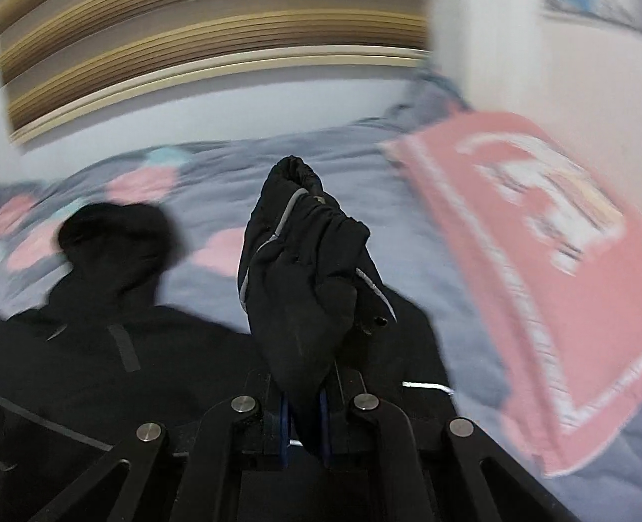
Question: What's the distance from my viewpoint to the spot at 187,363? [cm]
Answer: I'd say 31.3cm.

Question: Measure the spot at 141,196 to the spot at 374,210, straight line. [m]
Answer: Looks like 0.558m.

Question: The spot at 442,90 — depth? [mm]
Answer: The camera is 639mm from the spot at 442,90.

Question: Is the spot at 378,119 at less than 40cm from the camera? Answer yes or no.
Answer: No

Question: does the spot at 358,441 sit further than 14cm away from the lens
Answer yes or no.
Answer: No

